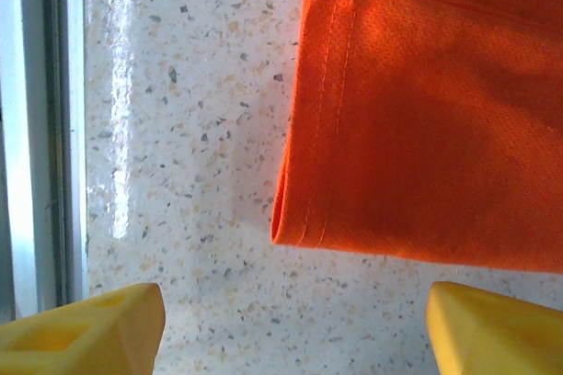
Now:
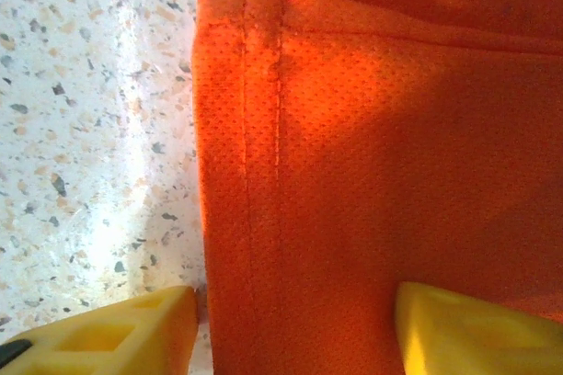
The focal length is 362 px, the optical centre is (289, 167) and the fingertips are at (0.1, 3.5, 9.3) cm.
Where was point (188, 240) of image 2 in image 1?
[254, 122]
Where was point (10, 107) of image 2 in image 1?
[149, 17]
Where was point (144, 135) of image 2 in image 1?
[236, 47]
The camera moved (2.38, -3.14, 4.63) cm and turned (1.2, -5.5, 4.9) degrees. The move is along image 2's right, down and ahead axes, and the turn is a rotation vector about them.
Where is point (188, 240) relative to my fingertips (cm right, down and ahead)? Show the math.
Match in image 1: (254, 122)
Lens distortion: small
Corrected for the turn = (254, 122) rotated by (-1.2, 5.5, -4.9) degrees = (285, 132)
Disparity in y = 132 - 240 = -108 px
Pixels from centre = 132 - 167 = -35 px
Depth = (focal length × move down - pixels from centre × move ahead) / disparity = (362 × (-3.14) - (-35) × 4.63) / (-108) = (-1136.68 - (-162.05)) / (-108) = -974.63 / (-108) = 9.0 cm
Right of the camera = (x - centre x) × depth / focal length = (188 - 289) × 9.0 / 362 = -2.5 cm
Down from the camera = (y - centre y) × depth / focal length = (240 - 167) × 9.0 / 362 = 1.8 cm
Offset = (right, down, depth) - fingertips = (-2.5, 1.8, 9.0) - (0.1, 3.5, 9.3) = (-2.6, -1.7, -0.3) cm
Between the fingers? maybe
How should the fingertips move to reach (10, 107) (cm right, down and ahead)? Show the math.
Match in image 1: (149, 17)
Lens distortion: small
Corrected for the turn = (149, 17) rotated by (-1.2, 5.5, -4.9) degrees = (177, 41)
Disparity in x = 177 - 10 = 167 px
Pixels from centre = 177 - 289 = -112 px
Depth = (focal length × move right - pixels from centre × move ahead) / disparity = (362 × 2.38 - (-112) × 4.63) / 167 = (861.56 - (-518.56)) / 167 = 1380.12 / 167 = 8.3 cm
Right of the camera = (x - centre x) × depth / focal length = (10 - 289) × 8.3 / 362 = -6.4 cm
Down from the camera = (y - centre y) × depth / focal length = (107 - 167) × 8.3 / 362 = -1.4 cm
Offset = (right, down, depth) - fingertips = (-6.4, -1.4, 8.3) - (0.1, 3.5, 9.3) = (-6.5, -4.9, -1.0) cm
Between the fingers? no
